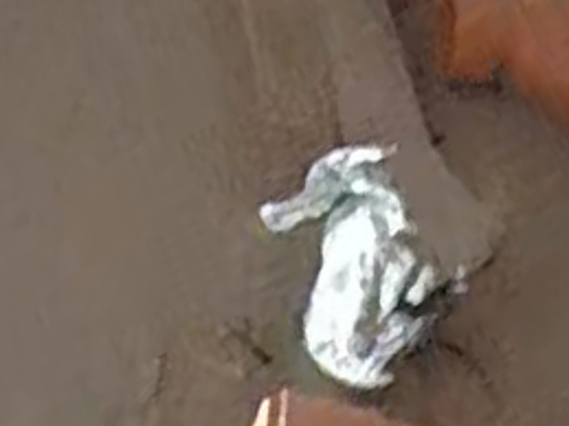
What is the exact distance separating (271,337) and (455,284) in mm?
155

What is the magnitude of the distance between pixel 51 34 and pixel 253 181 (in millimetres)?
152

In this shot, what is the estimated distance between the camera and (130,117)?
80.0cm

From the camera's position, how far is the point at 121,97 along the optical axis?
0.805 metres

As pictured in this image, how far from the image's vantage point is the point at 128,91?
0.809 m

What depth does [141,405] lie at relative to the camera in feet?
2.359

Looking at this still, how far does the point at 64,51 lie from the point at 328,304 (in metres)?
0.246

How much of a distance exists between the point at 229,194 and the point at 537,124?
208 mm

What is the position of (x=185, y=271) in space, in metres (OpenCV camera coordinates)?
(-0.054, 0.032, 0.759)

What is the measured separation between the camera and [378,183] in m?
0.629

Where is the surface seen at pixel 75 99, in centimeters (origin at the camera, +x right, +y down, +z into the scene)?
(-12.1, -6.6, 79.6)

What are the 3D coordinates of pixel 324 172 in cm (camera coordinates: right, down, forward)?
(1.9, -1.9, 65.7)

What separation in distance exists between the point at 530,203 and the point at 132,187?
23.7 cm

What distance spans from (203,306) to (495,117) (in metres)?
0.232

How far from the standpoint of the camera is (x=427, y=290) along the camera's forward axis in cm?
60.9

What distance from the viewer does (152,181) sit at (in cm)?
78.2

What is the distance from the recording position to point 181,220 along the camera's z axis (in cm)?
77.2

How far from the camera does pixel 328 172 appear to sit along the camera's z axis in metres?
0.653
